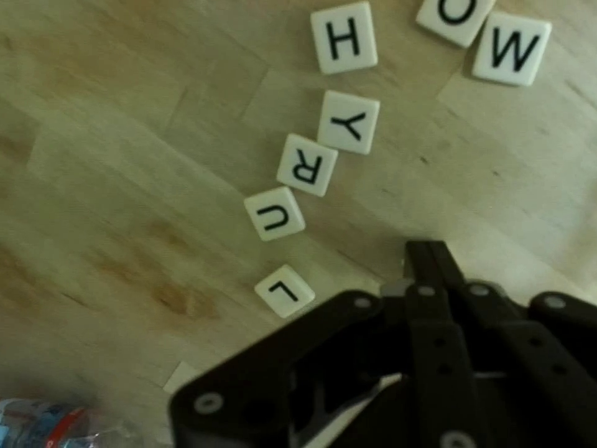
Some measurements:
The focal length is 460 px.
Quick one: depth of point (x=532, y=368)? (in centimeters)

8.5 cm.

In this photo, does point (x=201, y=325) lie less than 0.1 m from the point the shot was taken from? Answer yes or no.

No.

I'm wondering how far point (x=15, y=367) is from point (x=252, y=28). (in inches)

8.4 in.

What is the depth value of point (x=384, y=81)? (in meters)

0.150 m.

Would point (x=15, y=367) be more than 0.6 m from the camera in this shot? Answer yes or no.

No.

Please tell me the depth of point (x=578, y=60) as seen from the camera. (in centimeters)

13.4 cm.

